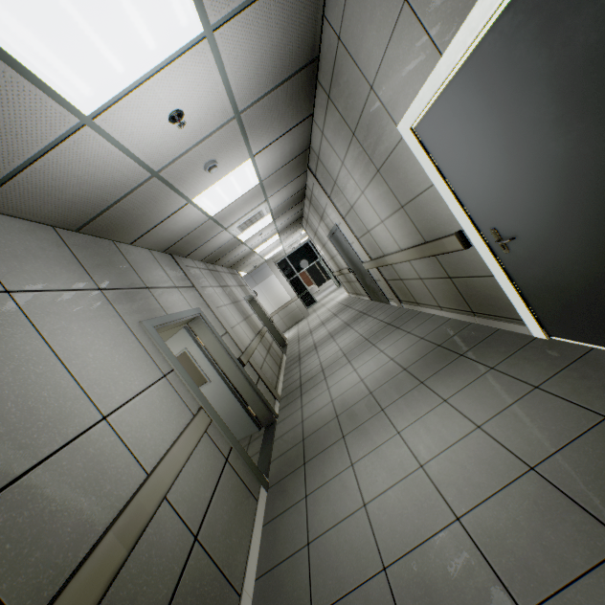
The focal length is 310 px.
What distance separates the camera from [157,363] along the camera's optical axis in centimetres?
292

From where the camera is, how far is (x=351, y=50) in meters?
2.53

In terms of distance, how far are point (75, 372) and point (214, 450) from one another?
143 centimetres

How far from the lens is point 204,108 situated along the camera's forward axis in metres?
2.64

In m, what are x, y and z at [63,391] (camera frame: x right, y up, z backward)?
(-1.44, -0.53, -1.84)

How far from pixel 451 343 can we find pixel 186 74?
3.60 meters

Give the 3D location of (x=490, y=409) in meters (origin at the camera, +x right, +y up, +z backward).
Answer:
(1.41, -0.80, -2.29)

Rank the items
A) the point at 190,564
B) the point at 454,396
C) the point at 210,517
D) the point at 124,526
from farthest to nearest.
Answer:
1. the point at 454,396
2. the point at 210,517
3. the point at 190,564
4. the point at 124,526

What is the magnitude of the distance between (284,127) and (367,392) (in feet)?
11.4

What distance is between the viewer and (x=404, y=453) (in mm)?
2450

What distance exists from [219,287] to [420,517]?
6.15m

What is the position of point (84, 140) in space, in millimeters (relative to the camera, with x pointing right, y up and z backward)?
(-1542, 1151, -2162)

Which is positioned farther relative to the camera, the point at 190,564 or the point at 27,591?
the point at 190,564

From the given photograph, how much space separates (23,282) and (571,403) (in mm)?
3668

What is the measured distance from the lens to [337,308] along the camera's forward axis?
1118 centimetres

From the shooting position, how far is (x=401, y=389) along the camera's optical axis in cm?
335

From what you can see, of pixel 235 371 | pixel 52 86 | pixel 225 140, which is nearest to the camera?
pixel 52 86

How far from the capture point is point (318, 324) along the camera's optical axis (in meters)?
10.8

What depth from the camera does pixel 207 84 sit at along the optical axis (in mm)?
2417

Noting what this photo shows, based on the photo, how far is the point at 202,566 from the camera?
195cm

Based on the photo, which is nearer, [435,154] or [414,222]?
[435,154]

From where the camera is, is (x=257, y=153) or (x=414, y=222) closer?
(x=414, y=222)

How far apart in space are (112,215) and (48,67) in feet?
5.74
